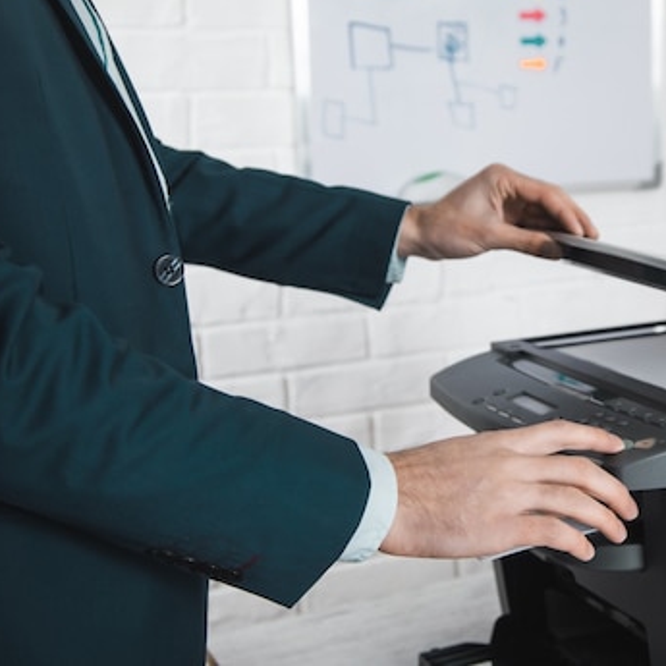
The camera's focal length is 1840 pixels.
sensor-to-white shirt cuff at (375, 508) distance: 117 cm
the printer control panel at (585, 406) depth (from camera): 135 cm
Euclidean distance the white shirt cuff at (375, 508) to the printer control panel at (585, 406): 23 cm
